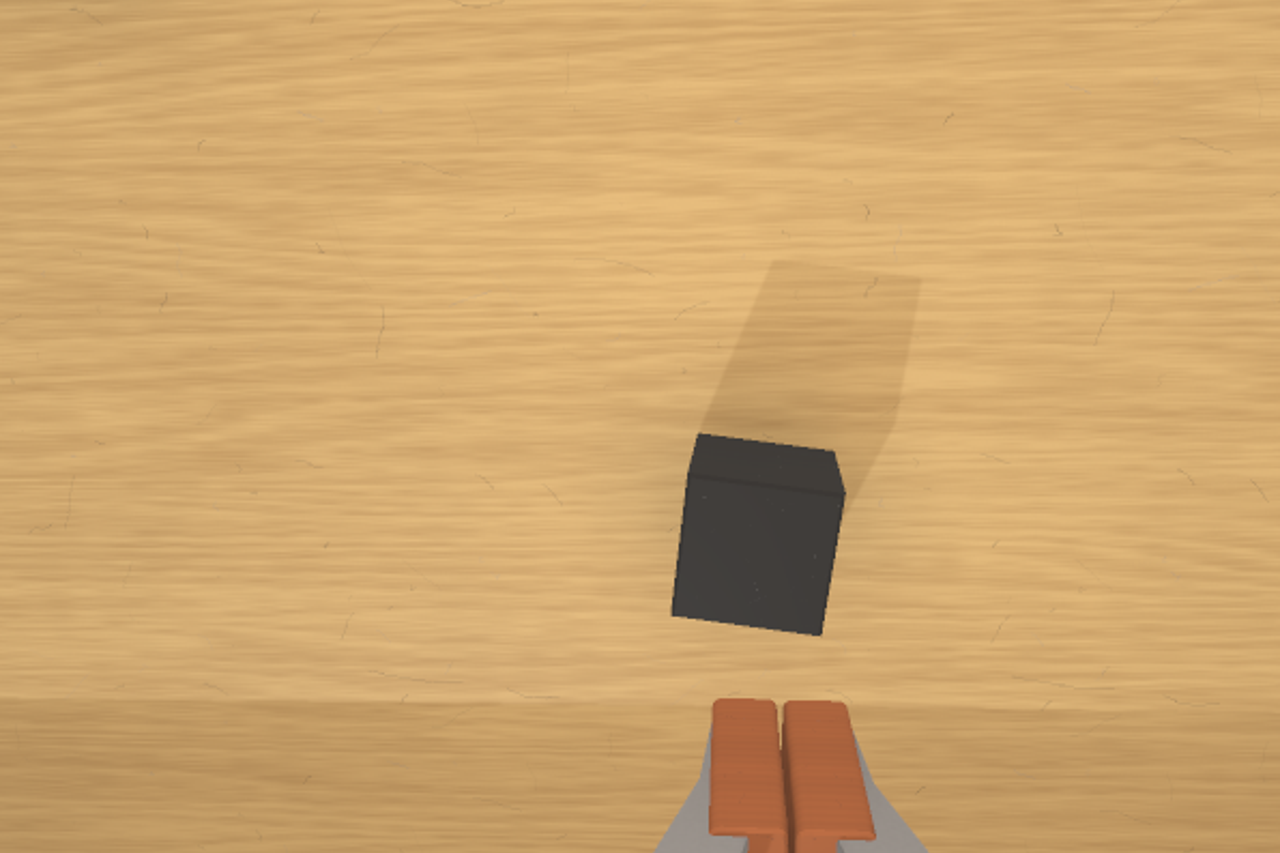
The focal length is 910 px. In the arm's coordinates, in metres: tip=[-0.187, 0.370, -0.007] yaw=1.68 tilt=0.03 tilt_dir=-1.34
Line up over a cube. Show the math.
Cube: pixel (759, 533)
Spot straight below the gripper: (773, 557)
Gap right in the picture ≈ -0.003 m
Gap up in the picture ≈ 0.006 m
Picture right, in the arm's axes = (cos(yaw), sin(yaw)) = (cos(1.68), sin(1.68)) = (-0.109, 0.994)
Picture up, in the arm's axes = (-sin(yaw), cos(yaw)) = (-0.994, -0.109)
Move = gap right × picture right + gap up × picture up = -0.003 × (-0.109, 0.994) + 0.006 × (-0.994, -0.109) = (-0.006, -0.004) m
Goal = tip + move = (-0.187, 0.370) + (-0.006, -0.004) = (-0.193, 0.366) m
Length of the move = √((-0.006)² + (-0.004)²) = 0.007 m
Lined up already (within 0.02 m)? 0.007 < 0.02, so yes
